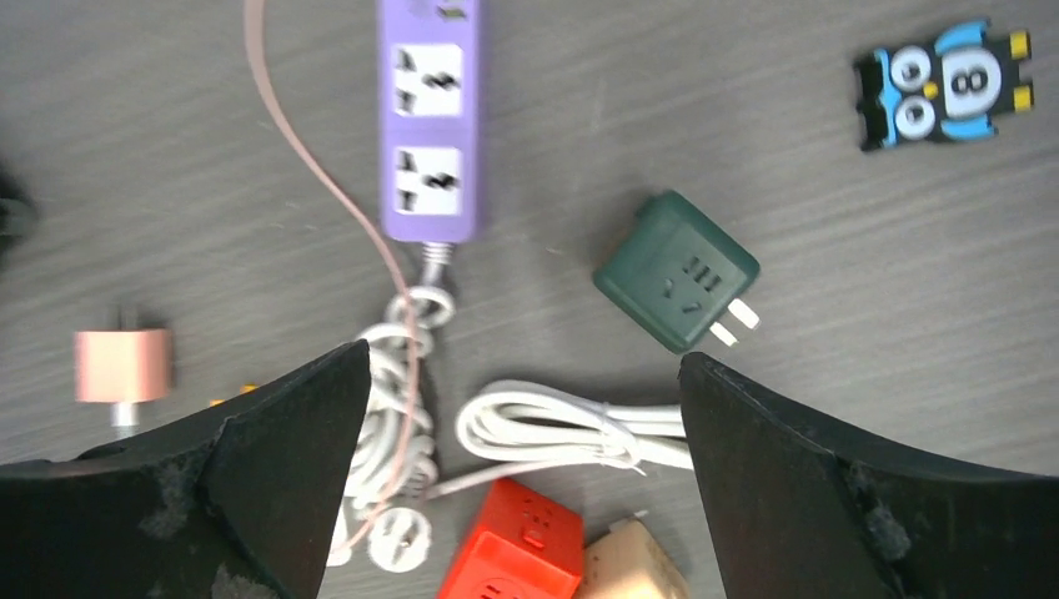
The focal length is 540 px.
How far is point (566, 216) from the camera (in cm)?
30.1
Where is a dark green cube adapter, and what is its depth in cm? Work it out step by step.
Pixel: (678, 273)
Opposite edges: (645, 328), (726, 233)
Span in the image = √((726 − 645)² + (328 − 233)²) = 125 px
Physical span ≈ 5.5 cm
Depth = focal length × physical span ÷ span in the image = 540 × 5.5 ÷ 125 = 23.8 cm
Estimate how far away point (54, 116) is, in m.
0.326
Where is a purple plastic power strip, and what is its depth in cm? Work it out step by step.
Pixel: (428, 28)
Opposite edges: (381, 121), (478, 121)
Span in the image = 478 − 381 = 97 px
Physical span ≈ 5.0 cm
Depth = focal length × physical span ÷ span in the image = 540 × 5.0 ÷ 97 = 27.8 cm
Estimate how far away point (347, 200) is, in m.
0.311
